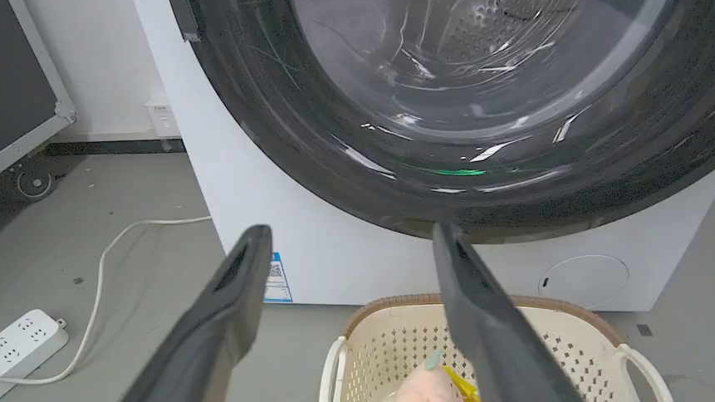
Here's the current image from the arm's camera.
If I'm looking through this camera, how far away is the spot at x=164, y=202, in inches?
About 38.2 inches from the camera.
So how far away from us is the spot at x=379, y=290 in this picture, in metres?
Close to 0.587 metres.
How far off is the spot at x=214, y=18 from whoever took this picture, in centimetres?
35.8 centimetres.
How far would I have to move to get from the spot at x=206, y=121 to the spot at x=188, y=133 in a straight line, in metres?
Roughly 0.029 metres.
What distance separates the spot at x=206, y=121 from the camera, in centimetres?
Looks like 45.4 centimetres.
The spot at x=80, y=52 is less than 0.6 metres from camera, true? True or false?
False
